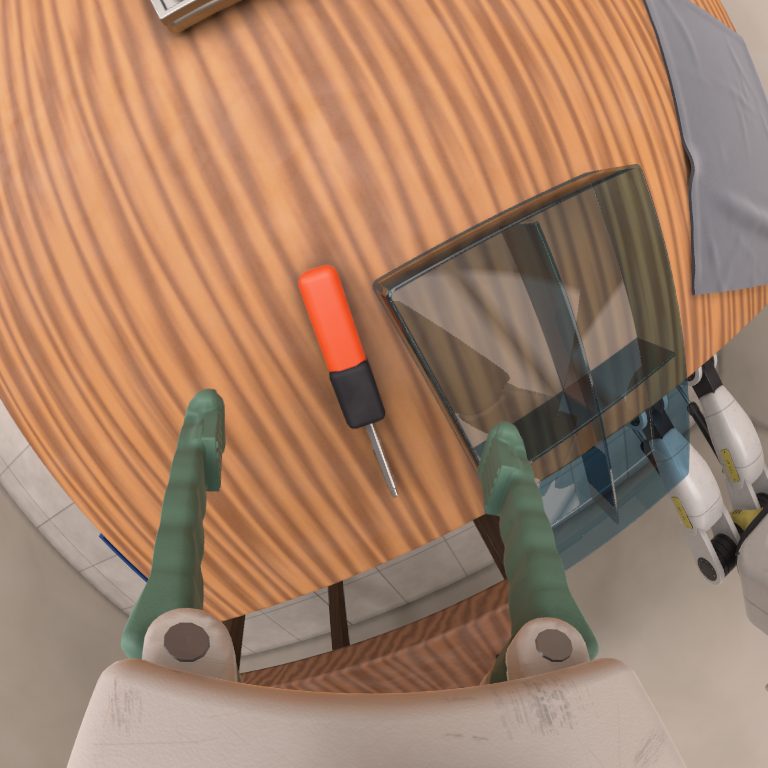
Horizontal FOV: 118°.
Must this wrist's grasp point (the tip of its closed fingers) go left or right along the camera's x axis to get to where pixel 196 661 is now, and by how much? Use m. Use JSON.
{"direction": "left", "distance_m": 0.021}

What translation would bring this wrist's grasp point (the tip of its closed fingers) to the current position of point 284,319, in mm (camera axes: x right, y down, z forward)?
(-60, -72, 90)

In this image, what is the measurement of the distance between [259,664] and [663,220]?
220.8 cm

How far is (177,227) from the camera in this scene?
0.226m

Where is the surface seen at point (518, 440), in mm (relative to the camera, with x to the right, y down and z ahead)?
(62, 26, 164)

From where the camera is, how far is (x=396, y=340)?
0.930ft

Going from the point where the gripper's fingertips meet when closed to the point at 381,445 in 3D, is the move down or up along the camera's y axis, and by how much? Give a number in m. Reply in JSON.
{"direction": "down", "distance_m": 0.024}

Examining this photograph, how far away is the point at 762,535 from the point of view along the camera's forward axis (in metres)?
0.417

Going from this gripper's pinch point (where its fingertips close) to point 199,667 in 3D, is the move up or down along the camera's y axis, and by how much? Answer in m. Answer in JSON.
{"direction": "down", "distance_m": 0.026}

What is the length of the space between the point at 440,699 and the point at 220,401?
0.470ft

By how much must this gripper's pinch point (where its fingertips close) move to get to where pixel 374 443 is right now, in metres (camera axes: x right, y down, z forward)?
(0.005, 0.022, 0.114)

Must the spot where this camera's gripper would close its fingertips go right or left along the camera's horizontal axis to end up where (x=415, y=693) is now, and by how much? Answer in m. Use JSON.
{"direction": "right", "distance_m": 0.018}

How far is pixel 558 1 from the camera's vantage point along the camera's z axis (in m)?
0.188

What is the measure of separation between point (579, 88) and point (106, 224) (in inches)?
16.25

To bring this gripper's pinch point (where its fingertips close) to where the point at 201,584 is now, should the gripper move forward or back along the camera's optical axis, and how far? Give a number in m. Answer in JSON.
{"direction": "back", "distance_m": 0.092}

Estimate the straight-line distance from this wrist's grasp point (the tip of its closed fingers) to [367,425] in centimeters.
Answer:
10.8

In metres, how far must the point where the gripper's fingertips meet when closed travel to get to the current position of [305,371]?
0.121

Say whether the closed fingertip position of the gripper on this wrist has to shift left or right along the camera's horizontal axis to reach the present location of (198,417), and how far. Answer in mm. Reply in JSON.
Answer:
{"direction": "left", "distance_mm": 64}

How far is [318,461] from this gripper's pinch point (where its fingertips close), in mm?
147

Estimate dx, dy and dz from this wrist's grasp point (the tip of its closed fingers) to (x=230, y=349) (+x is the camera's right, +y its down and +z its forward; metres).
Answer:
(-0.103, -0.051, 0.090)
